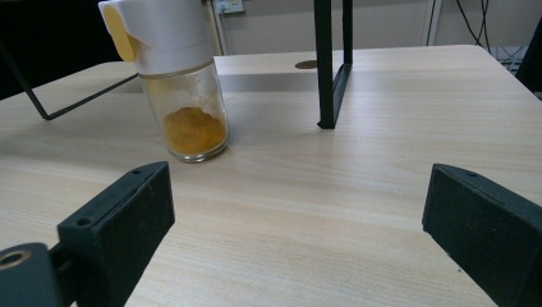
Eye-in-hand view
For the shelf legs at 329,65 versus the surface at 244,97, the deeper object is the surface at 244,97.
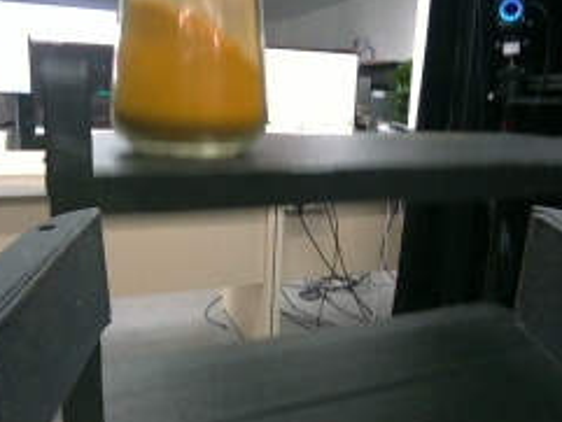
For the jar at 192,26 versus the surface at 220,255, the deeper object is the surface at 220,255.
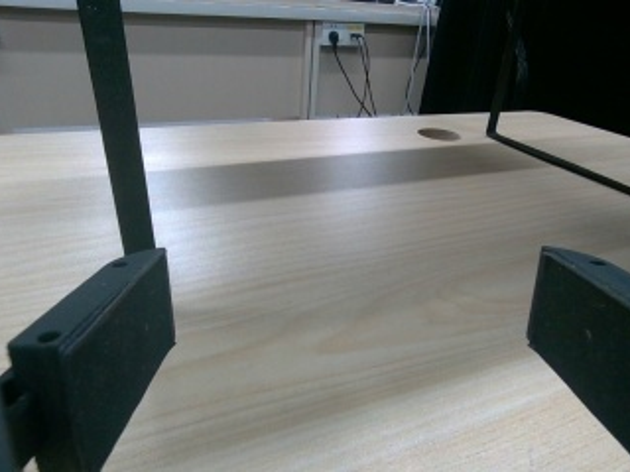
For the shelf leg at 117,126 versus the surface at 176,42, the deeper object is the surface at 176,42.
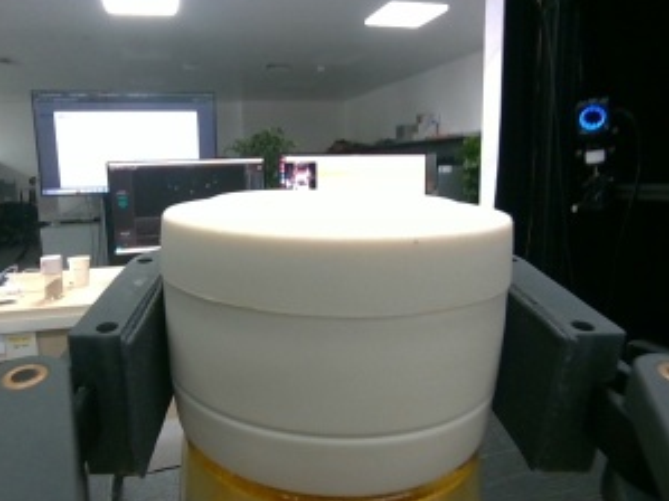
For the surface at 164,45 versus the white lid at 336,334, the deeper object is the surface at 164,45.
